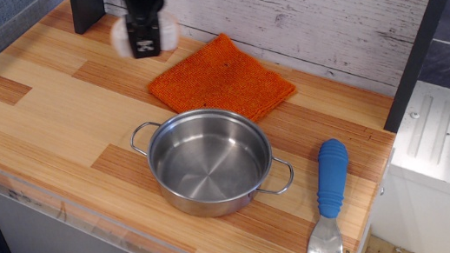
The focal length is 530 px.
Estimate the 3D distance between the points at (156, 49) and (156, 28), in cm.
3.3
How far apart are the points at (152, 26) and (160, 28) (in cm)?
0.7
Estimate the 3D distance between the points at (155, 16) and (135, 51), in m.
0.041
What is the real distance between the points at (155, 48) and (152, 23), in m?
0.037
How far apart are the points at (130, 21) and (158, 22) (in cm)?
2.2
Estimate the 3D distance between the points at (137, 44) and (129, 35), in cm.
2.1
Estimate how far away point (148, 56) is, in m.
0.466
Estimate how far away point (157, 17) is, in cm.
42.5
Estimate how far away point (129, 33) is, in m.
0.432
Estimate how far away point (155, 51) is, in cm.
46.4
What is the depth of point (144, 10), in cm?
40.9
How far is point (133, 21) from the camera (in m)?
0.424
